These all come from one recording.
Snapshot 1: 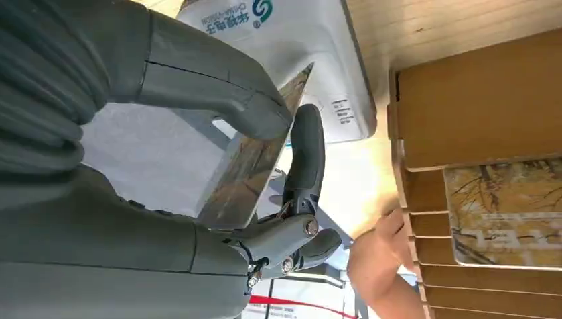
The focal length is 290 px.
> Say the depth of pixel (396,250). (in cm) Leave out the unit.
35.4
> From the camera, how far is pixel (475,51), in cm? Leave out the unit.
17.3
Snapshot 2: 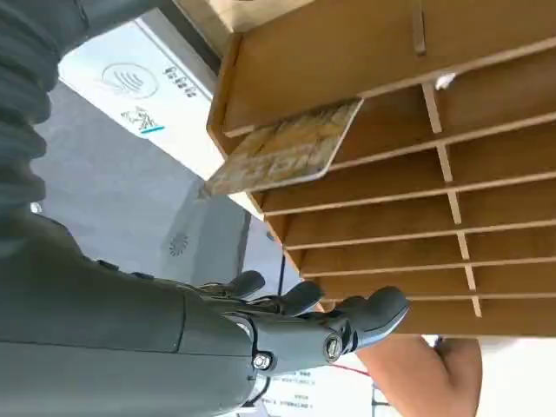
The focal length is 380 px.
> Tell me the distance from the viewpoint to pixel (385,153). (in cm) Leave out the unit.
16.3
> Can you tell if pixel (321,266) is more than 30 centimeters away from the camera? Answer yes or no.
No
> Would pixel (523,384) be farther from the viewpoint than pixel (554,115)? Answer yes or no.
Yes
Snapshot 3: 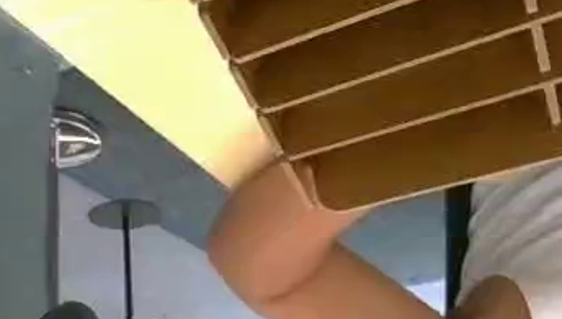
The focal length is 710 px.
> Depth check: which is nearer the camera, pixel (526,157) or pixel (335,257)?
pixel (526,157)
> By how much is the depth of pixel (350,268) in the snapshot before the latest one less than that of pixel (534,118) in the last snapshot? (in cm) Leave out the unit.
6.7
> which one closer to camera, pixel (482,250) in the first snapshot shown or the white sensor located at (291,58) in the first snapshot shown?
pixel (482,250) in the first snapshot shown
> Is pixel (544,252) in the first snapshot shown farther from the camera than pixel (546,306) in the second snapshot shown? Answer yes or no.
No
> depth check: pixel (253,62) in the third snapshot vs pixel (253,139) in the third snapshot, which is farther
pixel (253,139) in the third snapshot
